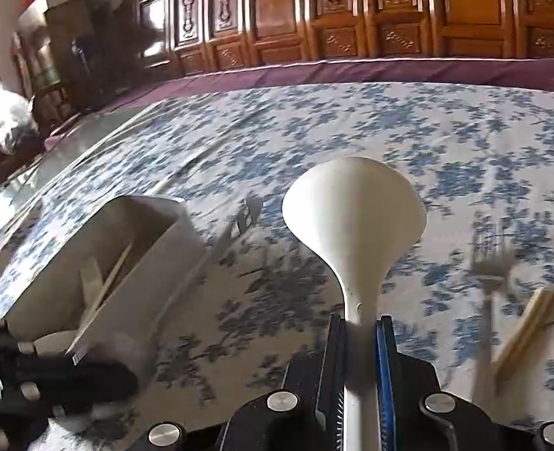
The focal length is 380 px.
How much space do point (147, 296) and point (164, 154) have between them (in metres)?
0.350

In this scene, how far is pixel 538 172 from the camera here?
12.14 inches

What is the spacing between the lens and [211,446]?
7.4 cm

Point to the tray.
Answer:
(147,244)

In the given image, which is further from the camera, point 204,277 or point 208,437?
point 204,277

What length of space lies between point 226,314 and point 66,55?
2.029 m

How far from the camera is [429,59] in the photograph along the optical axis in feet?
3.314

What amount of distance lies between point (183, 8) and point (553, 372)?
71.48 inches

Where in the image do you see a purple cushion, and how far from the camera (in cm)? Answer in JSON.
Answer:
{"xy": [363, 71], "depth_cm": 102.8}

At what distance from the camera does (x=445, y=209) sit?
306mm

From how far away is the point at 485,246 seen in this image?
0.259 m

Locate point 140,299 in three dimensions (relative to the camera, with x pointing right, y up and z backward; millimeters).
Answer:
(-105, -54, -270)

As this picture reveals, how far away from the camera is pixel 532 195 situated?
0.287 meters

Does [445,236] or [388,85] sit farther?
[388,85]

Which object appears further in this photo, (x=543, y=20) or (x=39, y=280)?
(x=543, y=20)

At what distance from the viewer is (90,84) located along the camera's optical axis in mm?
1669

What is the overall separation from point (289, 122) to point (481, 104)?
277mm

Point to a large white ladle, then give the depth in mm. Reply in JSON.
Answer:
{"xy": [356, 207], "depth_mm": 130}

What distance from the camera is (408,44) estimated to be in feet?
3.566

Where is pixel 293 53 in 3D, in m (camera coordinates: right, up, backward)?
(0.040, 0.637, -1.318)

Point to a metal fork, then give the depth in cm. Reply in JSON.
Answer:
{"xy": [490, 262], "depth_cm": 24.4}
